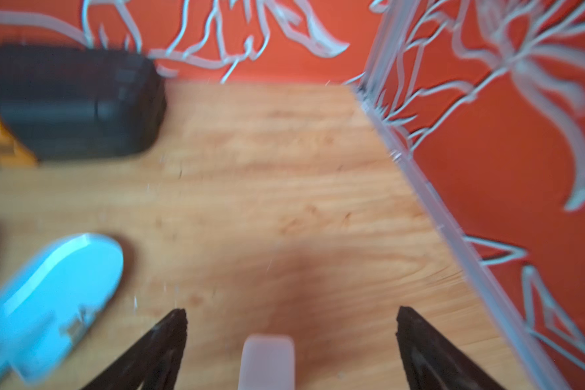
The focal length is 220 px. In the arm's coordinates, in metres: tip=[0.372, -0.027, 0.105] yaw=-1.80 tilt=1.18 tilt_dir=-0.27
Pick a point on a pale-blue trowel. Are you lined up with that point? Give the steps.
Pale-blue trowel: at (41, 312)
Spot straight below the gripper: (282, 349)
Error right in the image ≈ -0.178 m
Error up in the image ≈ 0.020 m
Image right, in the arm's axes = (cos(yaw), sin(yaw)) = (cos(-1.80), sin(-1.80)) = (-0.227, -0.974)
Image up, in the arm's axes = (-sin(yaw), cos(yaw)) = (0.974, -0.227)
Move = error right × image right + error up × image up = -0.178 × (-0.227, -0.974) + 0.020 × (0.974, -0.227) = (0.060, 0.169) m
New position = tip + move = (0.372, -0.027) + (0.060, 0.169) = (0.432, 0.142) m
Distance to move = √(0.060² + 0.169²) = 0.179 m
Lined up (within 0.02 m)? 0.179 ≥ 0.02, so no
